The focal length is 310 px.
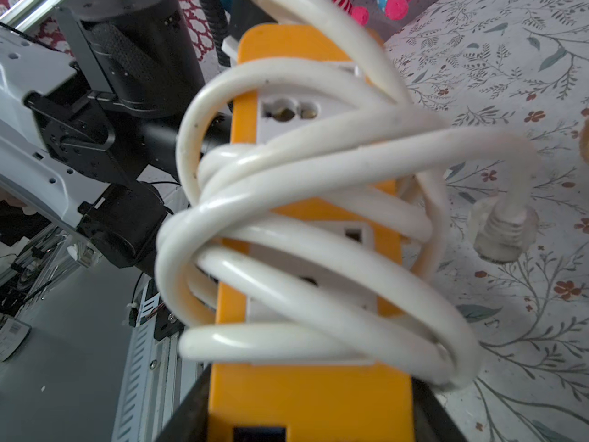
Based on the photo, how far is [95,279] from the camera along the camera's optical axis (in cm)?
65.7

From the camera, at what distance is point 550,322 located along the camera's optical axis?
18.9cm

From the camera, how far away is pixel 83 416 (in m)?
0.397

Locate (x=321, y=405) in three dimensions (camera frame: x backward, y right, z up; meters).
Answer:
(-0.073, 0.006, -0.040)

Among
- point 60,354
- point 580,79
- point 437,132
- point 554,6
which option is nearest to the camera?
point 437,132

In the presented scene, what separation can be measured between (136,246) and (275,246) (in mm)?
346

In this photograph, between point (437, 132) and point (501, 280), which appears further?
point (501, 280)

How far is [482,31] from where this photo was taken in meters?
0.430

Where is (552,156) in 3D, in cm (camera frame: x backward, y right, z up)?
(-25.2, 22.5, 5.3)

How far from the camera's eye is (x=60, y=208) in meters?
0.349

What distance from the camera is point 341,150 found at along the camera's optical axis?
68 millimetres

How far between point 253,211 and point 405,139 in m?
0.036

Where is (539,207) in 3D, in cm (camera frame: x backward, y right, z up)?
(-23.4, 19.6, 1.0)

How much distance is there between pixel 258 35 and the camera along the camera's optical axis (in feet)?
0.301

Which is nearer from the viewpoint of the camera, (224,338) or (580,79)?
(224,338)

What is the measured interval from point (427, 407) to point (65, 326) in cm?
69.2

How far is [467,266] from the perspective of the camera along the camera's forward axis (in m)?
0.240

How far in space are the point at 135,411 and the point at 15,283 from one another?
1065 mm

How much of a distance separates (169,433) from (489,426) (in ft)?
0.619

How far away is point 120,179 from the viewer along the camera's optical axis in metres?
0.246

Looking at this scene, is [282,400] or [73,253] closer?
[282,400]

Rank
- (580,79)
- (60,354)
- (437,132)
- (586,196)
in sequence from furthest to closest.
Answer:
(60,354) > (580,79) > (586,196) > (437,132)

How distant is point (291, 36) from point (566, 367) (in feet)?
0.729
